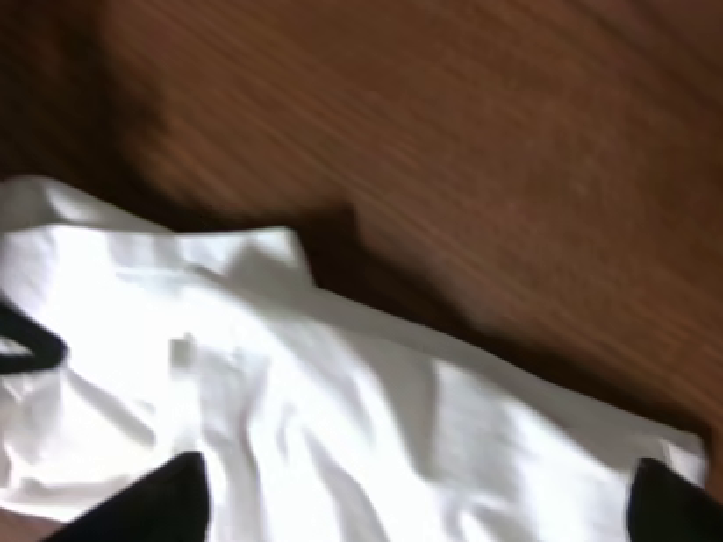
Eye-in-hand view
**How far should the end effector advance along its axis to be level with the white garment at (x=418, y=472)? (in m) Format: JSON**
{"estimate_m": 0.117}

